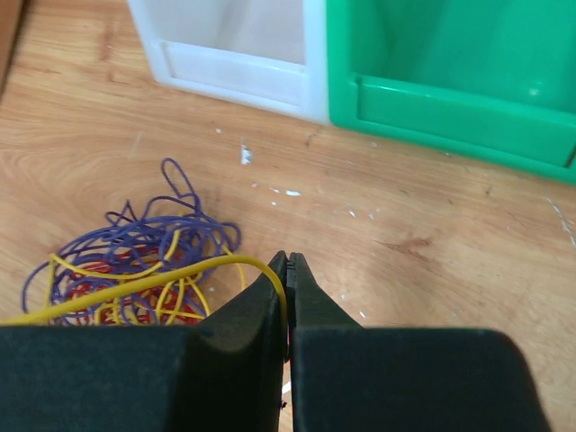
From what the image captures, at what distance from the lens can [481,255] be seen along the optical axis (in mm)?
185

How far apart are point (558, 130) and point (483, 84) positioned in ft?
0.208

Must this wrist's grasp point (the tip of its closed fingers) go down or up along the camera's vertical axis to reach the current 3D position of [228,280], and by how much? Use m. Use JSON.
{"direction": "down", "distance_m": 0.021}

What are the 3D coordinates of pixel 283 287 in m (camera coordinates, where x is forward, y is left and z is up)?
(0.107, 0.001, -0.020)

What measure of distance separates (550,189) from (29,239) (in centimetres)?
36.3

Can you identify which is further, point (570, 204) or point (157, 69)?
point (157, 69)

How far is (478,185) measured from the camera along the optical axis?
0.190m

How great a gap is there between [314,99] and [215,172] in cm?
9.3

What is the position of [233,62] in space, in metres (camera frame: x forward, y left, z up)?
(0.204, 0.028, 0.081)

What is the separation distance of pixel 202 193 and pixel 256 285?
0.516 ft

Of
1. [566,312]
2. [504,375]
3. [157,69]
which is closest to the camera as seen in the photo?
[504,375]

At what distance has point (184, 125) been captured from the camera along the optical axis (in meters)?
0.270

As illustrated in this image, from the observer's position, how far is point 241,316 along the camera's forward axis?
0.283 feet

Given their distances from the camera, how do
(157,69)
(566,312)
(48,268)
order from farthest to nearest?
(48,268)
(157,69)
(566,312)

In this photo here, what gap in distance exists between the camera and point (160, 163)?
27.4cm

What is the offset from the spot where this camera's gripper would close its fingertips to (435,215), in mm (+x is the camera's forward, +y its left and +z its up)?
(47, -75, 19)

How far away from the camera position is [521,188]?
0.595 ft

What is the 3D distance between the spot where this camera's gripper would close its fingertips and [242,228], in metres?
0.096

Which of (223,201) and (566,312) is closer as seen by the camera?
(566,312)

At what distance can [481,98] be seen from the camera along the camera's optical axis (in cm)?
15.1

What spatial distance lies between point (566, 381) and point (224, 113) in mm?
236

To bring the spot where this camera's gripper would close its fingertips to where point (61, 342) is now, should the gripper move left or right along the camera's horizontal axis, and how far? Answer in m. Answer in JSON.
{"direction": "left", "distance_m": 0.021}

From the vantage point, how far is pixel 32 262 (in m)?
0.313

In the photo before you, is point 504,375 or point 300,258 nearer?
point 504,375

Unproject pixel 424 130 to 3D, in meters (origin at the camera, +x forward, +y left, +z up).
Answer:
(0.170, -0.061, 0.038)

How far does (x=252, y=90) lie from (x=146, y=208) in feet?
0.382

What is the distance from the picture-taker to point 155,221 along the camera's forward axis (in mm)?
222
